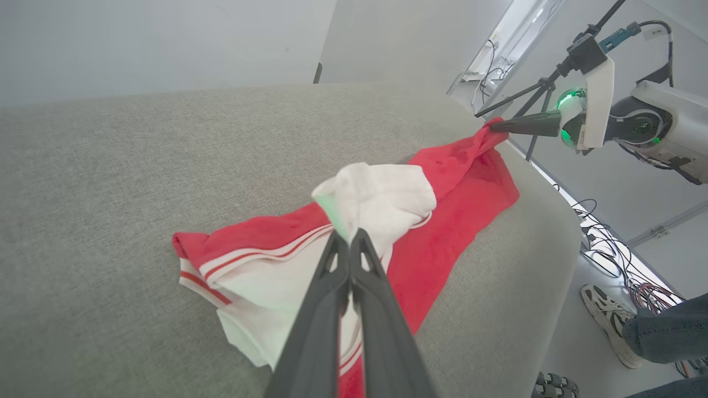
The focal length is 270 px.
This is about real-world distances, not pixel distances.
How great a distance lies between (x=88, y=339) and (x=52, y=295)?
0.036 m

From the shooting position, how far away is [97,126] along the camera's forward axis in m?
0.244

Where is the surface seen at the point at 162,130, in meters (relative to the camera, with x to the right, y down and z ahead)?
(-0.187, -0.058, 0.265)

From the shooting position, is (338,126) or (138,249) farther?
(338,126)

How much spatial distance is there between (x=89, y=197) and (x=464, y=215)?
37.3 cm

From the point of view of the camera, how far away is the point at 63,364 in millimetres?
133

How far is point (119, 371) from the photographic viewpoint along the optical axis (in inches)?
5.50

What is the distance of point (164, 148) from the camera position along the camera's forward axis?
0.817 ft

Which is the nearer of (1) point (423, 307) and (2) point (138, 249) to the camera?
(2) point (138, 249)

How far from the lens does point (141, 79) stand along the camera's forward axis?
0.467 meters

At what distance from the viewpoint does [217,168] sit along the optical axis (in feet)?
0.829

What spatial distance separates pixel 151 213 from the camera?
0.202 m

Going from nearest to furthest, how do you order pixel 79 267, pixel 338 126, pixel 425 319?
pixel 79 267
pixel 425 319
pixel 338 126

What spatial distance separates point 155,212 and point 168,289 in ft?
0.210

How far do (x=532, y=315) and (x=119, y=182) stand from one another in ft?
1.382

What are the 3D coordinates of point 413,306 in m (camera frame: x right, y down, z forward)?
(0.053, 0.104, 0.240)

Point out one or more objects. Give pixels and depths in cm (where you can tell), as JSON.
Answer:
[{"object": "white fabric", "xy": [381, 198]}, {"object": "tripod", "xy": [531, 97]}, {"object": "grey cushion", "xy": [110, 183], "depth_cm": 20.7}]

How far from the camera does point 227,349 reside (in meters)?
0.165
